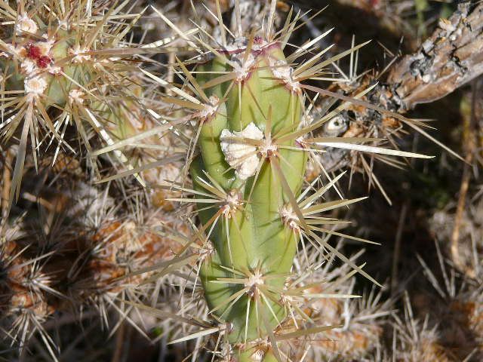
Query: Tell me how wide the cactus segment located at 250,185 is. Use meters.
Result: Approximately 0.029 m
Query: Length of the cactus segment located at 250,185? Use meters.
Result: Approximately 0.082 m
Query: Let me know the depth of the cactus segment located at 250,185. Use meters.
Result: Approximately 0.242 m
